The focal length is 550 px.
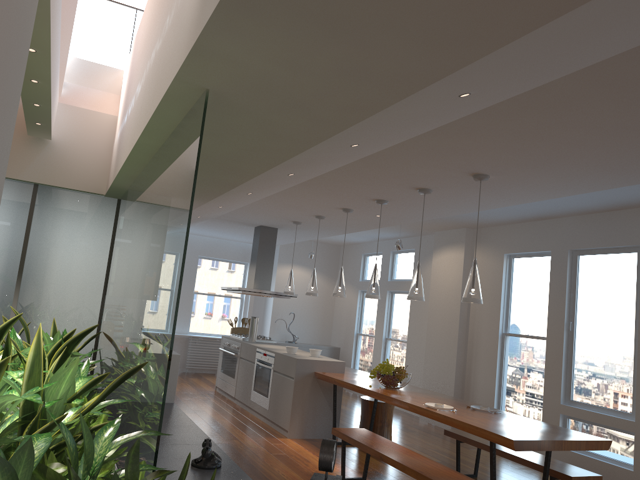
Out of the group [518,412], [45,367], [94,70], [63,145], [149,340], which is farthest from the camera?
[518,412]

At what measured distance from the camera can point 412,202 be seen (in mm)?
5544

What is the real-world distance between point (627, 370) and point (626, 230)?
1.38 m

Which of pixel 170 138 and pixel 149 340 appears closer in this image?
pixel 149 340

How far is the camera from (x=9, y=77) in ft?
4.92

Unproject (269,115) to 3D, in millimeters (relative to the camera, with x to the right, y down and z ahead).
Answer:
(-251, -610, 2726)

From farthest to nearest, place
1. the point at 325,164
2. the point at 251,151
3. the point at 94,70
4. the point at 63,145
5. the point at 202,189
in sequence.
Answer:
1. the point at 94,70
2. the point at 63,145
3. the point at 202,189
4. the point at 325,164
5. the point at 251,151

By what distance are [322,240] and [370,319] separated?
1769 millimetres

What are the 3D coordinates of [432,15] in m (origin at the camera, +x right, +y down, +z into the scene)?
(0.34, -0.68, 1.69)

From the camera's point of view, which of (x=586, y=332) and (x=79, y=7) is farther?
(x=79, y=7)

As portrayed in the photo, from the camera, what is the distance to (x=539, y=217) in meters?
6.41

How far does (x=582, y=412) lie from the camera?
18.7ft

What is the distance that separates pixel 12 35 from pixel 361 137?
197 cm

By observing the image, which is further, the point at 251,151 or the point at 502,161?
the point at 502,161

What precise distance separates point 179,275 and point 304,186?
3.08 meters

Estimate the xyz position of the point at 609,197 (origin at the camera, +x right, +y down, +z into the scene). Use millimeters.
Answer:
(2730, -398, 5235)

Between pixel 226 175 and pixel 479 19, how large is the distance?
2.69m

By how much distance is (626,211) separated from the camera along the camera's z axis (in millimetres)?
5600

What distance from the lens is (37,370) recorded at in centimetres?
235

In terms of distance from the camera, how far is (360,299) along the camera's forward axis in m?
10.2

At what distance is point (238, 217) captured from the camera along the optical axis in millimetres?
7735

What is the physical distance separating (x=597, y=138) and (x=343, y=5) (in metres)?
2.22

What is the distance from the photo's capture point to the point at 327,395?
6059 millimetres
